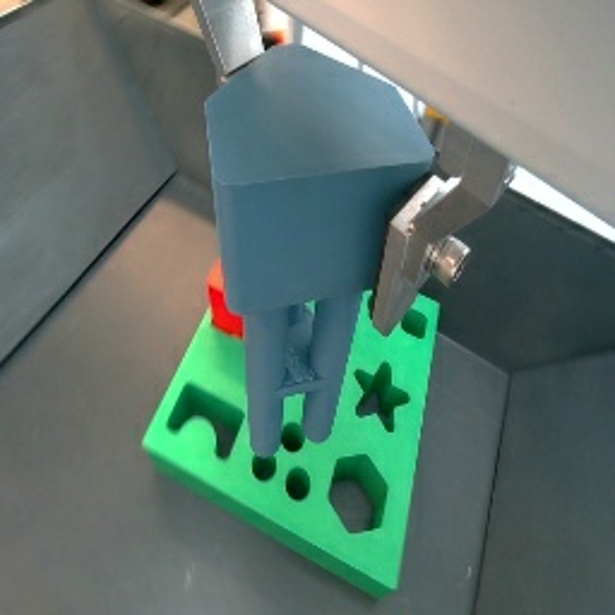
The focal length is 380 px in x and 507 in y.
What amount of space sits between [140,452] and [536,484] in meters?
0.385

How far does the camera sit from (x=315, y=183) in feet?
0.380

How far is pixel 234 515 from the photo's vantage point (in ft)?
1.135

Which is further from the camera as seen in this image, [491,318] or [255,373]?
[491,318]

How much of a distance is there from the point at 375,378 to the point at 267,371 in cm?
24.7

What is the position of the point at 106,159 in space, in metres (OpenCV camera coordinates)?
(-0.251, -0.144, 0.482)

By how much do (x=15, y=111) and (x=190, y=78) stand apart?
0.652 ft

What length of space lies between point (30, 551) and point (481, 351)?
48.7 cm

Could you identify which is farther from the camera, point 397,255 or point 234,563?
point 234,563

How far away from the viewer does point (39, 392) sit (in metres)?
0.386

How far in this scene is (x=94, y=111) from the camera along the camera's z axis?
47.8 centimetres

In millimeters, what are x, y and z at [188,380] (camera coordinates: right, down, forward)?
(-106, 52, 354)

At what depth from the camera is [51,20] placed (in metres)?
0.454

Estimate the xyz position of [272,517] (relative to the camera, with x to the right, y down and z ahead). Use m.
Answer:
(-0.023, 0.130, 0.307)

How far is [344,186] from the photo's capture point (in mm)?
119

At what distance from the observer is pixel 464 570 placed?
1.139 ft

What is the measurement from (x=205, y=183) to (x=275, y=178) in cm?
45.6

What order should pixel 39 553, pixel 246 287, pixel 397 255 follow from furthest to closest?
pixel 39 553, pixel 246 287, pixel 397 255

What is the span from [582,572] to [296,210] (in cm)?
33.7

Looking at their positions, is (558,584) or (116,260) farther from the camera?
(116,260)

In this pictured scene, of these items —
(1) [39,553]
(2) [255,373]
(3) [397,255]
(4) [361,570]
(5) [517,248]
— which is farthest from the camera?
(5) [517,248]

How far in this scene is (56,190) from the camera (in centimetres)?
44.0

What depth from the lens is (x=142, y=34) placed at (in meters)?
0.480
